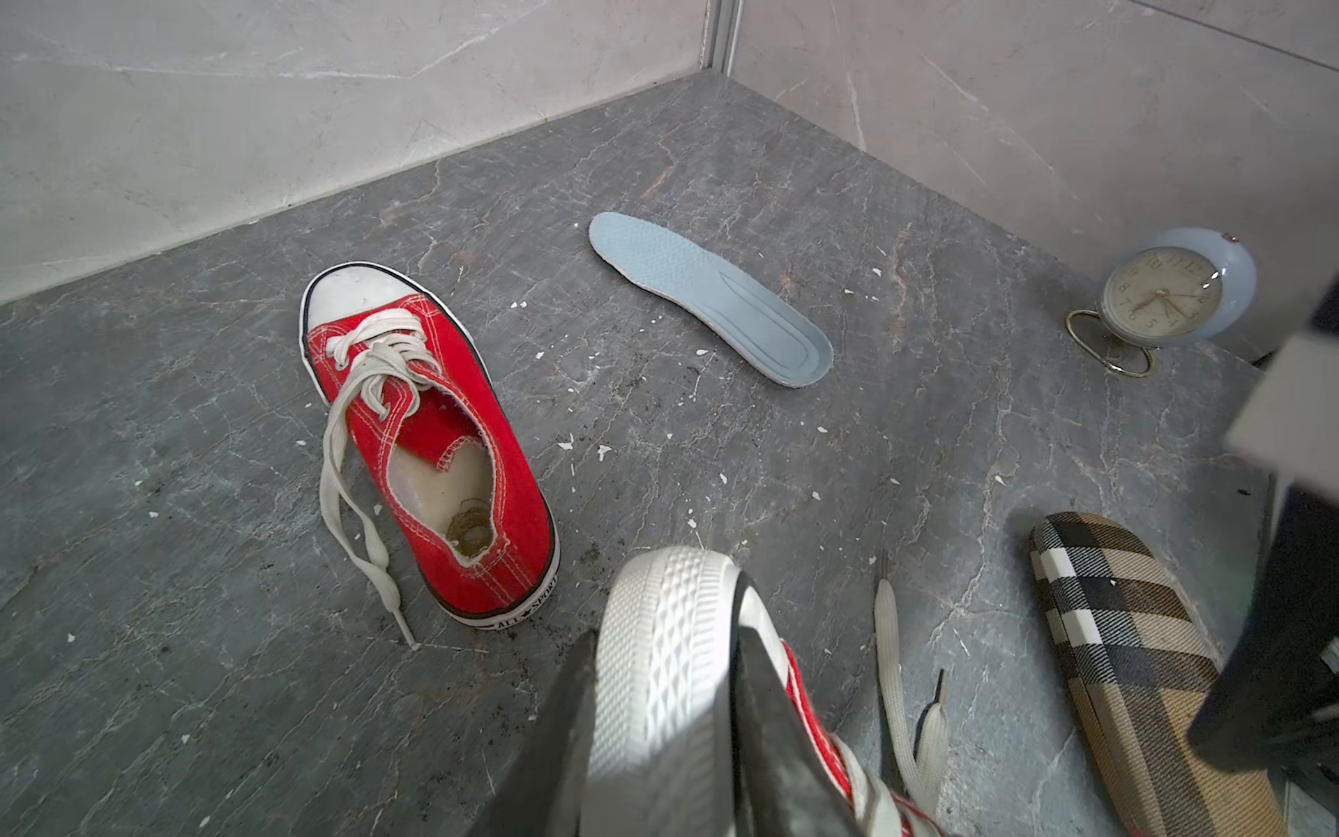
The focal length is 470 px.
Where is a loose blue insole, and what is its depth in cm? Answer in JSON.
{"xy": [709, 296], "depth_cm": 38.7}
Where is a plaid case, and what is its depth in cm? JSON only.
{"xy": [1130, 667], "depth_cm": 23.4}
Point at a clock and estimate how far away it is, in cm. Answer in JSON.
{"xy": [1173, 285], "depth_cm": 36.7}
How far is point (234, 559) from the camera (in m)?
0.247
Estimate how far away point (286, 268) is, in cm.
36.6
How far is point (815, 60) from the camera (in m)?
0.629
